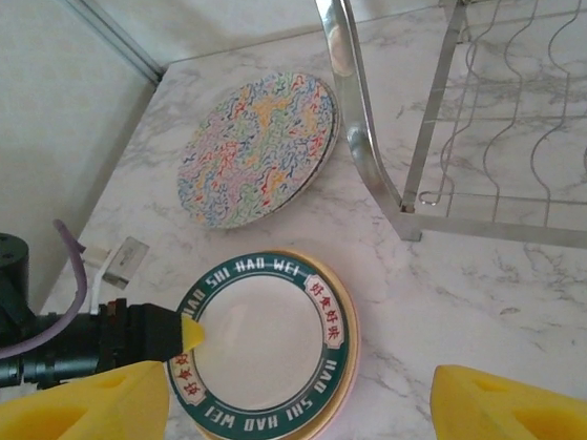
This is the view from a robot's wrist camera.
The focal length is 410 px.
Prompt: What's the distance to the surface at (275,415) from the camera position? Reply in plain English.
Response: Roughly 37.5 cm from the viewpoint.

Prompt: Camera-to-surface at (292,241) range? Reply in plain English.
Response: Estimated at 48.7 cm.

Prompt: For this image, determine the depth of the surface at (106,365). Reply in plain English.
Response: Estimated at 32.0 cm.

Prompt: camera to the surface at (401,186) distance pls
Reply in plain English.
Response: 44.6 cm from the camera.

Prompt: I'm trying to figure out if the surface at (535,67) or the surface at (20,418) is closer to the camera. Which? Reply in plain English.
Response: The surface at (20,418) sits closer.

Prompt: What depth would a depth sensor at the camera report for the surface at (449,129)? Reply in plain English.
Response: 45.0 cm.

